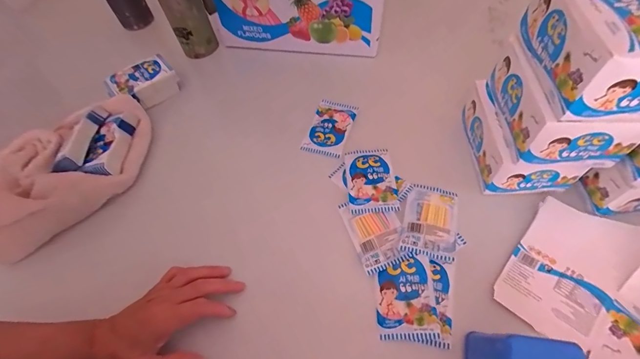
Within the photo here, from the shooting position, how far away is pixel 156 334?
34.2 centimetres

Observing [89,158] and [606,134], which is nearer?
[606,134]

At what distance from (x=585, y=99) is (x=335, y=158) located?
0.956ft

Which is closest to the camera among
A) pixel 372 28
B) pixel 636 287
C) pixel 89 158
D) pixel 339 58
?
pixel 636 287

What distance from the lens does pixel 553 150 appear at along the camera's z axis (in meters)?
0.345

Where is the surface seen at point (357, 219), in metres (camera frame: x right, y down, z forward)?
(0.049, 0.052, 0.430)

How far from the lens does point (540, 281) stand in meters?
0.374

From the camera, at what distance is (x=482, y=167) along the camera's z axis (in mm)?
431

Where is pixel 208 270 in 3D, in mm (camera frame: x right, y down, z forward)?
(-132, 108, 393)

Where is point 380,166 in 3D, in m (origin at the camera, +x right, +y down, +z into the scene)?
(0.085, -0.019, 0.464)

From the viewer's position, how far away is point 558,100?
308mm

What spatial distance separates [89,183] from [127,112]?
0.123 meters

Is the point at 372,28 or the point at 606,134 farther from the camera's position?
the point at 372,28

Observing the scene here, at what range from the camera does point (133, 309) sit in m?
0.362

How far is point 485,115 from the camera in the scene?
0.428 m

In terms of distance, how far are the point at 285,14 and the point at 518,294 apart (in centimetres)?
52.2

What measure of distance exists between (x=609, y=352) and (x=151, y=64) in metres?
0.711

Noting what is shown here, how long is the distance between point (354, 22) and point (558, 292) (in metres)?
0.471

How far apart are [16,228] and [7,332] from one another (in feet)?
0.516

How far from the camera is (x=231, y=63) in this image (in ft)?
2.147

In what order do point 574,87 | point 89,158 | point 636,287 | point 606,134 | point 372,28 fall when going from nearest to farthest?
point 574,87
point 606,134
point 636,287
point 89,158
point 372,28

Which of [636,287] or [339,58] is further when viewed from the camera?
[339,58]

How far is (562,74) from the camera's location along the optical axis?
0.302m
